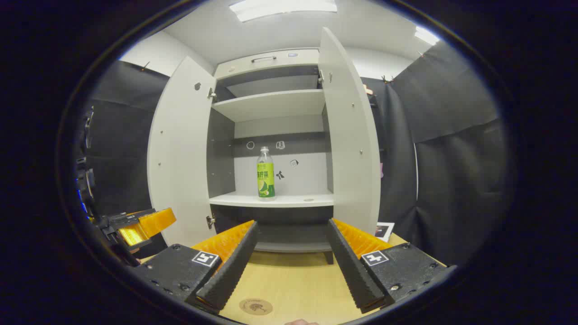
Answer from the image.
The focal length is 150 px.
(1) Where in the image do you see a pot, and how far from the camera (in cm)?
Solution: I can't see the pot here.
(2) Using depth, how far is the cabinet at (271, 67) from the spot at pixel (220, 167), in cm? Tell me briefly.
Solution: Roughly 55.0 centimetres in a straight line.
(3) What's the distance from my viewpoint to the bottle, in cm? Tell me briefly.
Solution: Looks like 51.8 centimetres.
